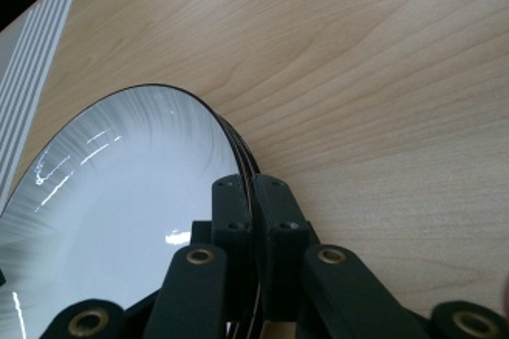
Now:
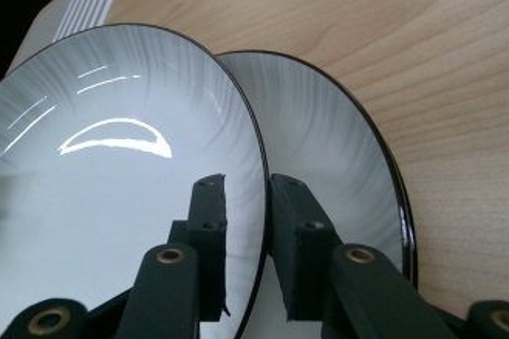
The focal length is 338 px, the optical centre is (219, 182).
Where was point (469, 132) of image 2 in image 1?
[329, 149]
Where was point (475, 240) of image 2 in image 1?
[331, 231]
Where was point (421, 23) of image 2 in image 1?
[300, 63]
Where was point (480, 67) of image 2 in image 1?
[336, 99]
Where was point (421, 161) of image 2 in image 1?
[299, 174]
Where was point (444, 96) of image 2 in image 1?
[314, 122]
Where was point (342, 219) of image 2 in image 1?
hidden
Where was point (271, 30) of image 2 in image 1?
[194, 66]
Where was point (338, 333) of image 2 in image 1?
on the gripper
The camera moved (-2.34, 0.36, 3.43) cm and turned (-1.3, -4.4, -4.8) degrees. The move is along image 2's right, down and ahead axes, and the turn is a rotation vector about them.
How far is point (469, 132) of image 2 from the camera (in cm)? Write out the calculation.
In image 1: (329, 149)
Lens distortion: small
Corrected for the turn = (329, 149) rotated by (1.3, 4.4, 4.8) degrees = (362, 151)
Disparity in x = 362 − 469 = -107 px
Pixels from centre = 362 − 219 = 143 px
Depth = (focal length × move right − pixels from centre × move ahead) / disparity = (338 × (-2.34) − 143 × 3.43) / (-107) = (-790.92 − 490.49) / (-107) = -1281.41 / (-107) = 12.0 cm
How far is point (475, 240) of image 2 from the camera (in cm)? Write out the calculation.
In image 1: (331, 231)
Lens distortion: small
Corrected for the turn = (331, 231) rotated by (1.3, 4.4, 4.8) degrees = (356, 235)
Disparity in x = 356 − 475 = -119 px
Pixels from centre = 356 − 219 = 137 px
Depth = (focal length × move right − pixels from centre × move ahead) / disparity = (338 × (-2.34) − 137 × 3.43) / (-119) = (-790.92 − 469.91) / (-119) = -1260.83 / (-119) = 10.6 cm
